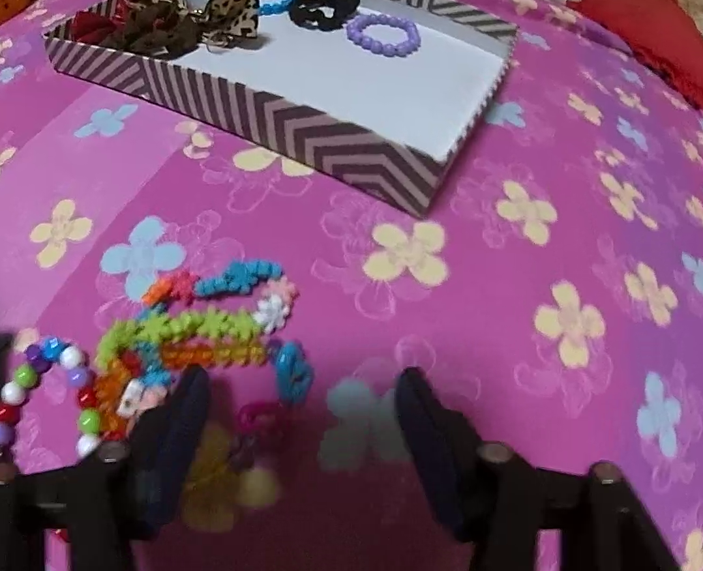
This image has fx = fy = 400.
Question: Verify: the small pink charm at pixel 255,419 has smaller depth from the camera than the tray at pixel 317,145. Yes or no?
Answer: yes

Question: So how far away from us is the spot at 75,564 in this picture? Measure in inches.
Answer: about 1.7 in

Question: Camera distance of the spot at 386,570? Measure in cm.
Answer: about 10.7 cm

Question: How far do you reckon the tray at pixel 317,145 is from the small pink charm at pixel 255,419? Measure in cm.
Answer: about 12.1 cm

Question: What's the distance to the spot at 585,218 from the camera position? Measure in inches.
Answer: about 7.9 in

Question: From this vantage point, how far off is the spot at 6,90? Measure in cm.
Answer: about 22.1 cm

